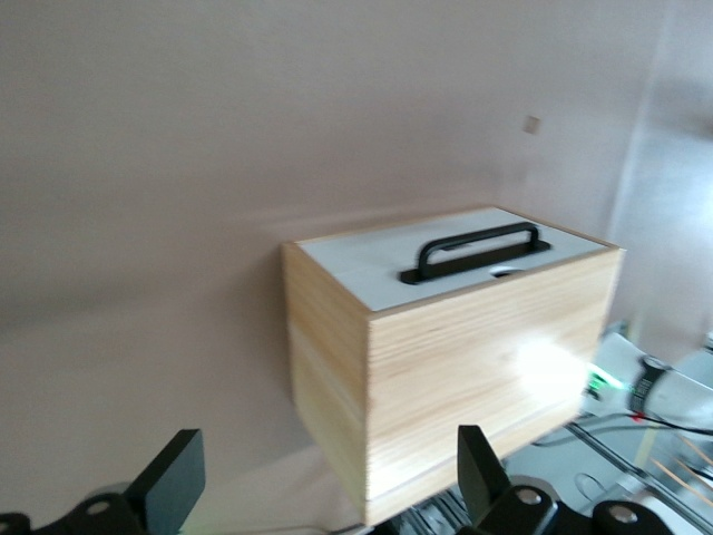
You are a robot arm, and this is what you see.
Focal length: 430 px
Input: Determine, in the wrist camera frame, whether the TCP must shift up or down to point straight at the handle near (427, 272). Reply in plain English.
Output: The gripper should go up.
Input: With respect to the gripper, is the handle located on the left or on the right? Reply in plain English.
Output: right
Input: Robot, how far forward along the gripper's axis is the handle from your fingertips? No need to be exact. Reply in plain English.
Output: Around 256 mm to go.
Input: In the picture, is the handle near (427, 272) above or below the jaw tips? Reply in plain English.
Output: In the picture, the handle near (427, 272) is above the jaw tips.
